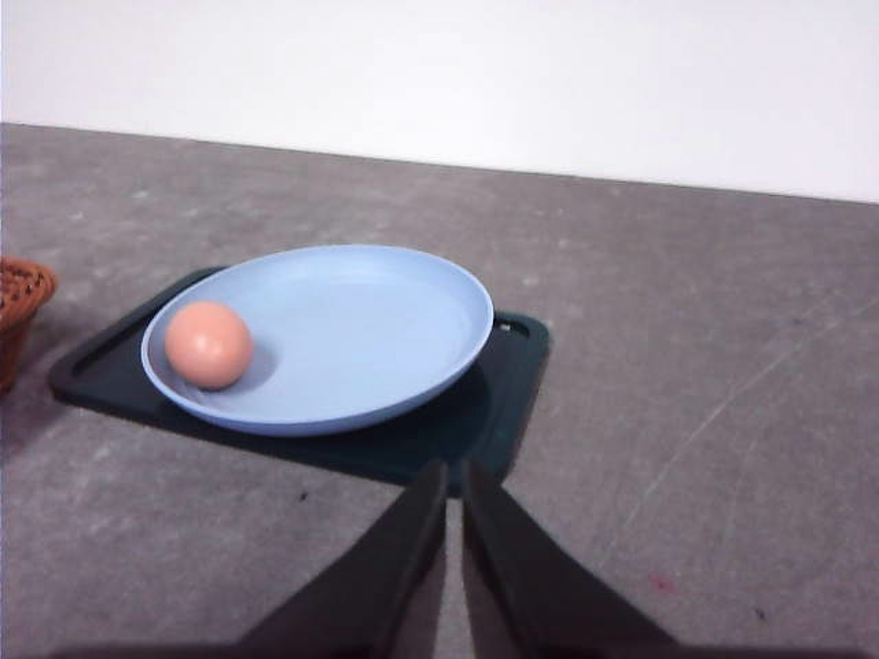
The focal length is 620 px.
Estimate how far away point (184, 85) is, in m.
0.77
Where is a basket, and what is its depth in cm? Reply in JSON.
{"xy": [29, 282], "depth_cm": 32.9}
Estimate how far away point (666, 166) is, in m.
0.68
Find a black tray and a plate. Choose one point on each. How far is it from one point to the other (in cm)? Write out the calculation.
Black tray: at (474, 422), depth ≈ 32.8 cm
Plate: at (364, 330), depth ≈ 39.3 cm
Offset across the image ≈ 8.3 cm
Depth offset = 39.3 − 32.8 = 6.5 cm
Straight-line distance = √(offset across the image² + depth offset²) = √(8.3² + 6.5²) = 10.5 cm
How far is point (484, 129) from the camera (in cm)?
70.5
